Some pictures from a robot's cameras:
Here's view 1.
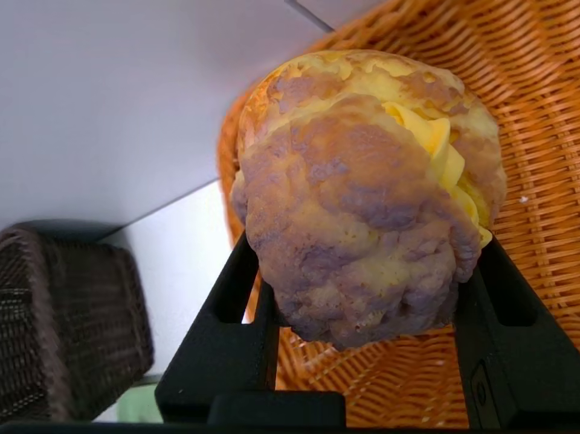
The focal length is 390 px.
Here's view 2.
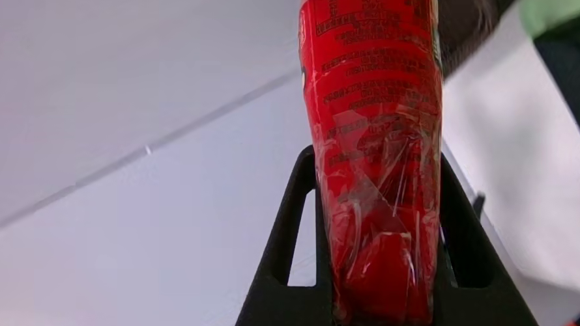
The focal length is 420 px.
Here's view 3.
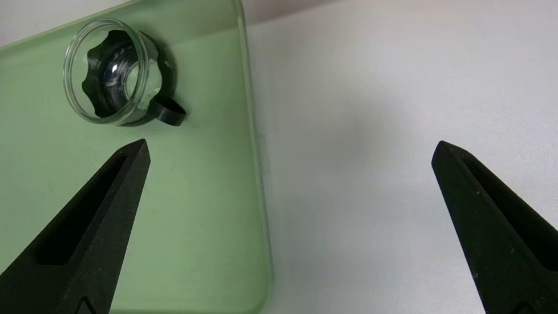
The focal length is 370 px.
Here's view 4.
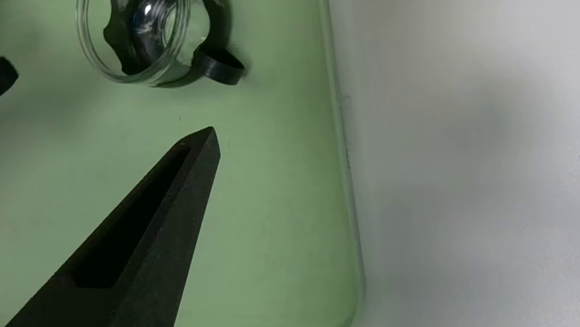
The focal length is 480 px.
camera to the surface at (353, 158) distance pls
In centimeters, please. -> 26.6 centimetres
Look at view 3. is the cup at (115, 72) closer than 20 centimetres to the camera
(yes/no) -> no
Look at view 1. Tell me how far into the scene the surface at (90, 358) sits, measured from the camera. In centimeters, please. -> 34.5 centimetres
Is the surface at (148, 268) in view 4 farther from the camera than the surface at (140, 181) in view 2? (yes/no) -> no
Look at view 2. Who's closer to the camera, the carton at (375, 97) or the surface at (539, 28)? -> the carton at (375, 97)
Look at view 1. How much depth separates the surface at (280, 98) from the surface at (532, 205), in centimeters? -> 9.6 centimetres
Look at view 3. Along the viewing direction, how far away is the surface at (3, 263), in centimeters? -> 36.3 centimetres
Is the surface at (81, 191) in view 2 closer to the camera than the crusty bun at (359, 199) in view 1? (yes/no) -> no
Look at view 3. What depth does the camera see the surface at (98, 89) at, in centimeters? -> 29.6 centimetres
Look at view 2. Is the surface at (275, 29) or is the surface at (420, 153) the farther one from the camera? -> the surface at (275, 29)
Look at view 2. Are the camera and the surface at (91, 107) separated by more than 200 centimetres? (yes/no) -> no
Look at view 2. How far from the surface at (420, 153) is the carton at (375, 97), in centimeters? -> 1.4 centimetres
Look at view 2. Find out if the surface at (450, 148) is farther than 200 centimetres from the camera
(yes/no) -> no
